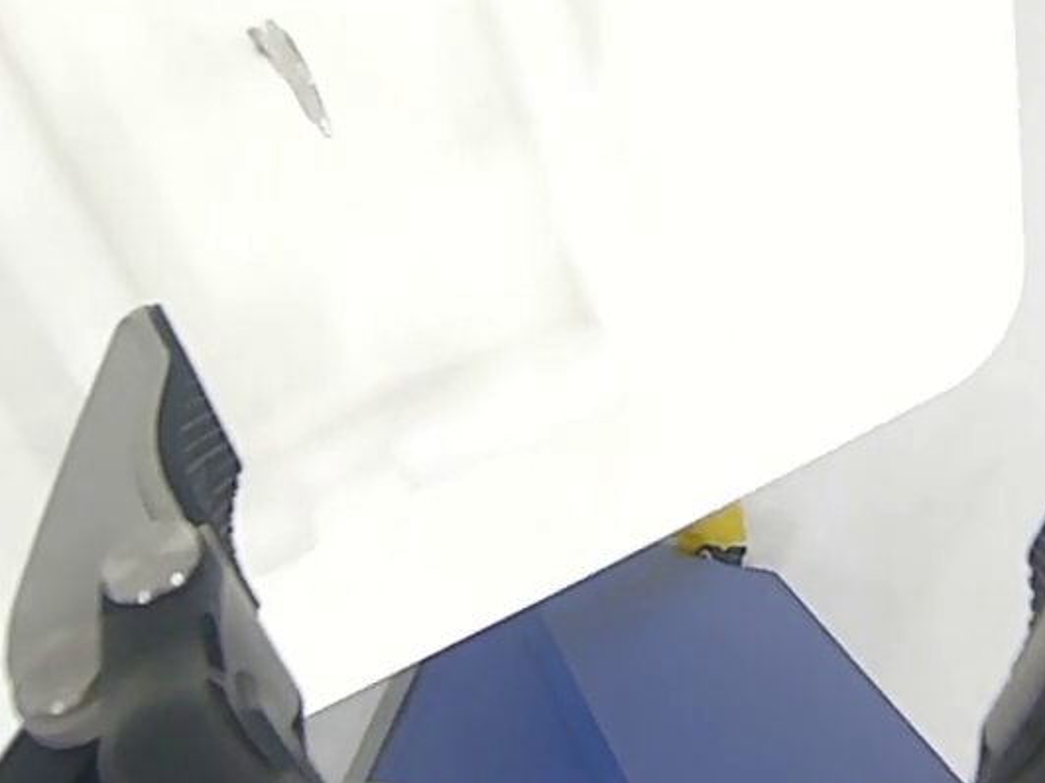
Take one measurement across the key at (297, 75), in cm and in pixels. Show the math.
Actual size ≈ 3.4 cm
Endpoints: (259, 25), (330, 119)
Size in the image = sqrt((330 - 259)^2 + (119 - 25)^2) = 118 px
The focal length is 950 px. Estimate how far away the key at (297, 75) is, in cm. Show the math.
Distance from the camera = focal length * actual size / size in the image = 950 * 3.4 / 118 = 27.4 cm
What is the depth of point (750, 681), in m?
1.001
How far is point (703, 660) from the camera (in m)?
1.024
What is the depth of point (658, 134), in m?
0.347
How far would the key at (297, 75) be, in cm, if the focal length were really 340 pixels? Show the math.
Distance from the camera = focal length * actual size / size in the image = 340 * 3.4 / 118 = 9.8 cm
